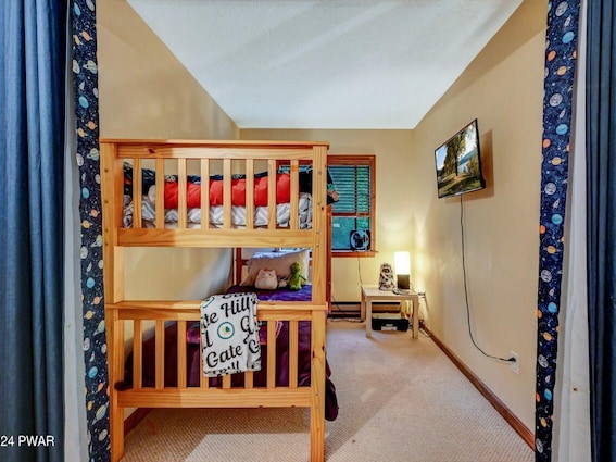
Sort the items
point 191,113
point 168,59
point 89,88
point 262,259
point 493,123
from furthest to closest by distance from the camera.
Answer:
1. point 262,259
2. point 191,113
3. point 168,59
4. point 493,123
5. point 89,88

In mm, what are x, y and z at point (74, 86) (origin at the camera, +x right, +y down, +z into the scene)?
(-887, -552, 1099)

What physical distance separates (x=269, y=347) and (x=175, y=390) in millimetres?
519

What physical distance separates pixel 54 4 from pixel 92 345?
1298mm

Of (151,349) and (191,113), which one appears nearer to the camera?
(151,349)

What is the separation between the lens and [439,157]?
2.42 metres

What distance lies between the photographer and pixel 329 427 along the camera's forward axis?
5.28ft

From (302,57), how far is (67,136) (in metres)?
1.59

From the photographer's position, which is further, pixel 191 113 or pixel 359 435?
pixel 191 113

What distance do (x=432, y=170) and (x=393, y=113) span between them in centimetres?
78

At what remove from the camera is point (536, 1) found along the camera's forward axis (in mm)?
1392

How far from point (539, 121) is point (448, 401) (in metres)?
1.79

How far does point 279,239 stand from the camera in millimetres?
1343

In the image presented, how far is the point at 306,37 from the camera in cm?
183

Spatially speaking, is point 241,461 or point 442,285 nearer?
point 241,461

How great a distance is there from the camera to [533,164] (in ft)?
4.60

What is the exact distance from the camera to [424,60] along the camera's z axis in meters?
2.04

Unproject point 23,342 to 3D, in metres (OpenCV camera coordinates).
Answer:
(-0.96, 0.38, 0.98)

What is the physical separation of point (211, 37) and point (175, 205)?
1257 millimetres

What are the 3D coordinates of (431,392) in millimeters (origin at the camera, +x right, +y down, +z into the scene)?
(883, 1147, 1905)

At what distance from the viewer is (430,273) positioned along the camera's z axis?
9.48 feet

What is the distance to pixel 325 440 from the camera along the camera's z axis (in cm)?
152

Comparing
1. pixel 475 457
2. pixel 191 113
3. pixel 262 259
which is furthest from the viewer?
pixel 262 259
